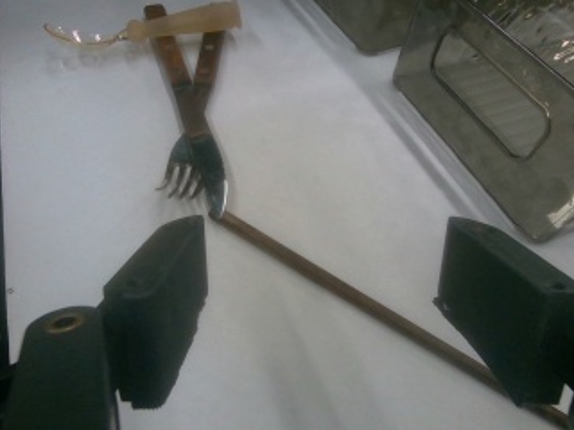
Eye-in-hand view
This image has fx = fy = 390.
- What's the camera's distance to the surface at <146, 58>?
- 0.275 meters, roughly.
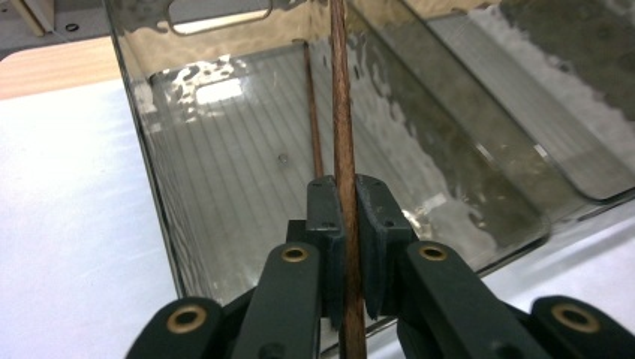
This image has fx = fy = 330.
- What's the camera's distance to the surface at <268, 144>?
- 0.247 meters, roughly.
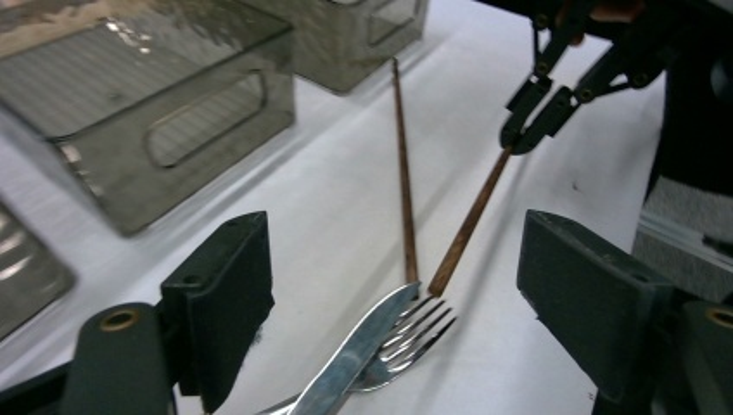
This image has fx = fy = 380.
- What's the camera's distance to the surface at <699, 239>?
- 1.061 meters, roughly.
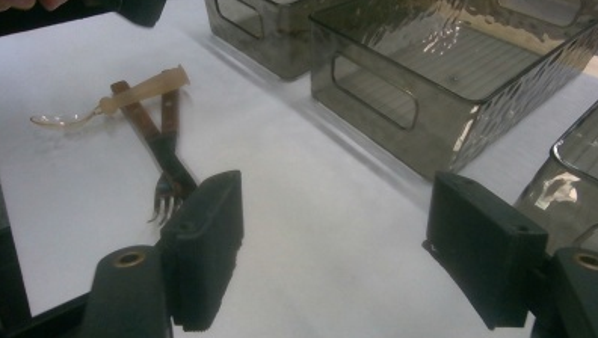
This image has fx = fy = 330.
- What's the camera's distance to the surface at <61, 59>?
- 0.370 meters, roughly.
